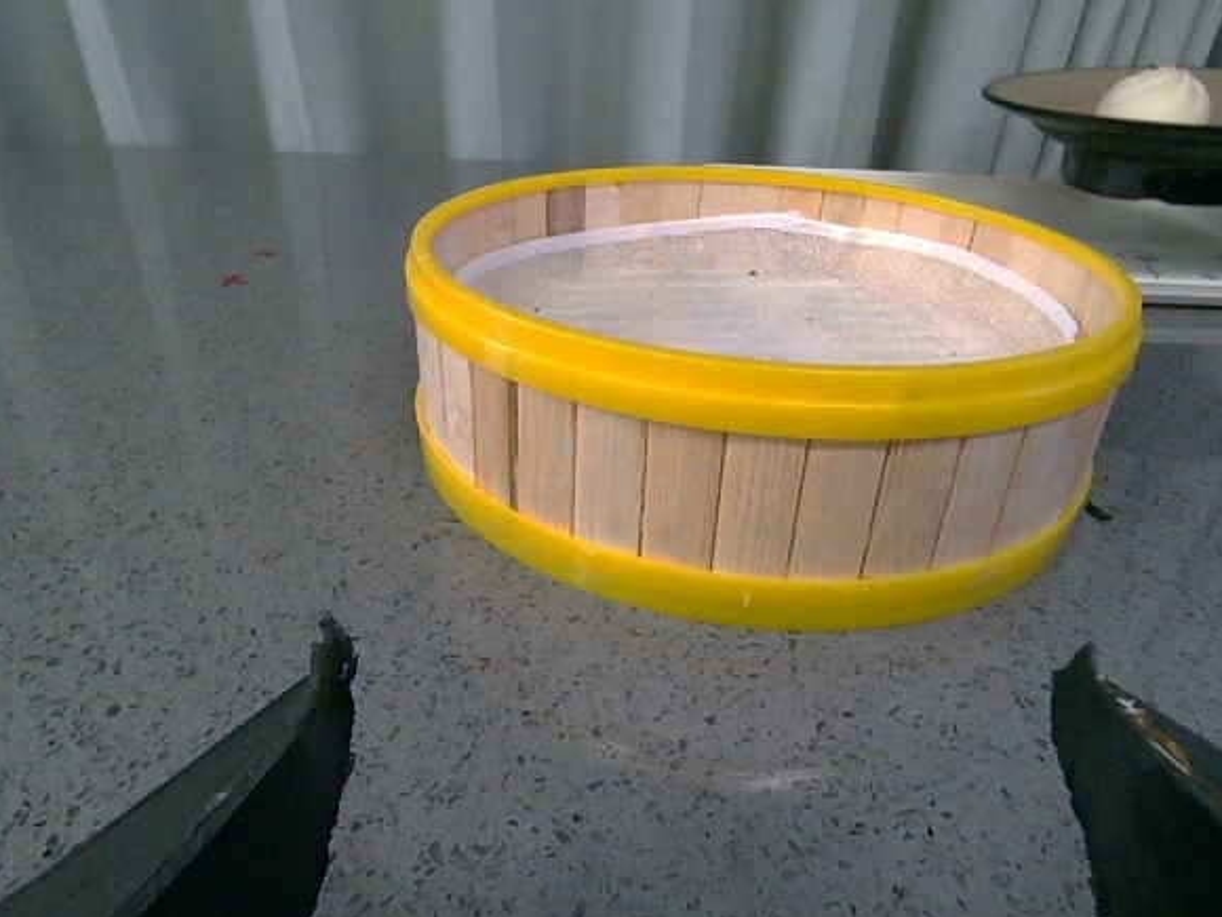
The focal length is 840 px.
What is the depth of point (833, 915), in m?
0.142
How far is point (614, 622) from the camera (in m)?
0.205
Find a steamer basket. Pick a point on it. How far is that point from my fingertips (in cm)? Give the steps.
Where the fingertips would meet: at (692, 695), depth ≈ 10.2 cm
Steamer basket: at (668, 479), depth ≈ 18.8 cm
Ahead = object depth - fingertip depth = 18.8 - 10.2 = 8.6 cm
Right of the fingertips ≈ 0.2 cm
Down from the fingertips ≈ -3.0 cm
Total distance = √(ahead² + right² + down²) = √(8.6² + 0.2² + (-3.0)²) = 9.1 cm
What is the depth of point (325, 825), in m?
0.091
